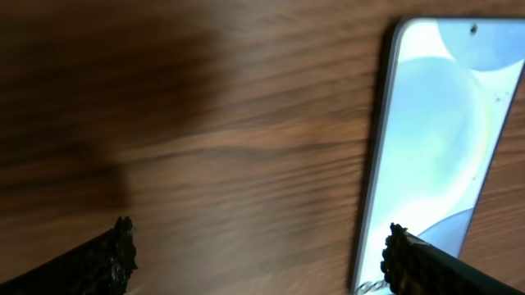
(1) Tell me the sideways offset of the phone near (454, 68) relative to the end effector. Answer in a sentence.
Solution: Lining my fingers up with the phone near (454, 68) takes a sideways move of 85 mm right.
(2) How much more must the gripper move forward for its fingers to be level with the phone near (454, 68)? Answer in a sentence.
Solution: Measured along the approach axis, the fingertips are short of the phone near (454, 68) by 49 mm.
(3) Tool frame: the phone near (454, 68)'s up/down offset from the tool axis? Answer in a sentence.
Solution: The gripper-frame vertical offset from the gripper line to the phone near (454, 68) comes out to 53 mm up.
